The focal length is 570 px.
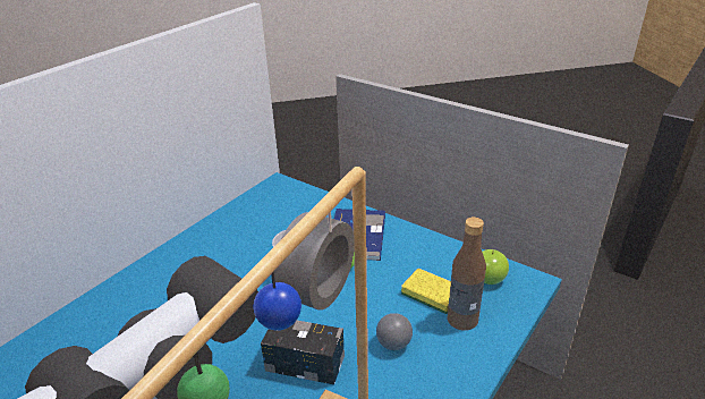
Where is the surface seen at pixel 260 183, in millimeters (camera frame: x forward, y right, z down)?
(1533, -249, -43)

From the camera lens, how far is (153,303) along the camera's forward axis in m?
1.15

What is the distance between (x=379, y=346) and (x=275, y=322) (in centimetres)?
54.0

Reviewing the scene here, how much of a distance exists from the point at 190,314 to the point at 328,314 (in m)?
0.39

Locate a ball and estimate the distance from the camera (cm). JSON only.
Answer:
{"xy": [393, 331], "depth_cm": 98.9}

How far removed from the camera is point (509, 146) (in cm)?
146.7

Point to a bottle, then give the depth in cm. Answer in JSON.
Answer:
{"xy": [467, 279], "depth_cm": 99.5}

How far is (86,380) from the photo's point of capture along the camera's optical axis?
2.239ft

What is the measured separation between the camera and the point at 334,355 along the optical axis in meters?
0.94

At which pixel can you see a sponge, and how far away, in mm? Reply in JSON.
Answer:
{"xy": [427, 289], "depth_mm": 1127}

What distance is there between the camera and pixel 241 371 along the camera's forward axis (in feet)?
3.27

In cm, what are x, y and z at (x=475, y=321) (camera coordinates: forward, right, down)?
(106.0, 23.2, 23.1)

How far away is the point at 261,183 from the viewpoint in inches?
60.35

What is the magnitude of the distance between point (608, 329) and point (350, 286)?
1.16 metres

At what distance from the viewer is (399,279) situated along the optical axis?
1191 millimetres

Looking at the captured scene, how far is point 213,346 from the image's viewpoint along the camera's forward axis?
1.05 metres
